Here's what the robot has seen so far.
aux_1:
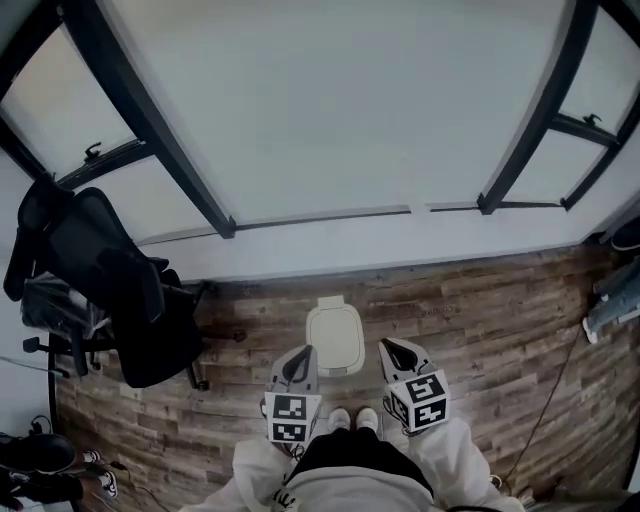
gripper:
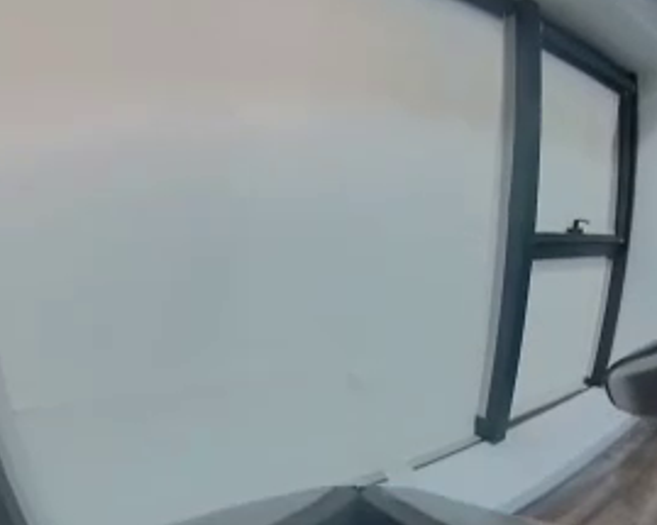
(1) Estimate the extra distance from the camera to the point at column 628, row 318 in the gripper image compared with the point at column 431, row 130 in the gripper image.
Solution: about 52.9 centimetres
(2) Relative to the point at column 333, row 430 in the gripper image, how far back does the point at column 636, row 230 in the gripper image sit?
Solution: about 51.5 centimetres
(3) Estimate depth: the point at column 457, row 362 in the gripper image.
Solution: about 131.2 centimetres
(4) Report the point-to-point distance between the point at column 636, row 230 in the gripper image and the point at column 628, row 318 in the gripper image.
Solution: about 49.0 centimetres
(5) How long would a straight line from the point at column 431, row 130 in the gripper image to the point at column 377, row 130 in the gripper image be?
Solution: about 20.3 centimetres
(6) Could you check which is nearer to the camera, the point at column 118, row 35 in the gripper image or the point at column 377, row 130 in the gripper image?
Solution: the point at column 118, row 35 in the gripper image
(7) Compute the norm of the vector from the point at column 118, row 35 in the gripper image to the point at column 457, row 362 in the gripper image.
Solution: about 145.8 centimetres
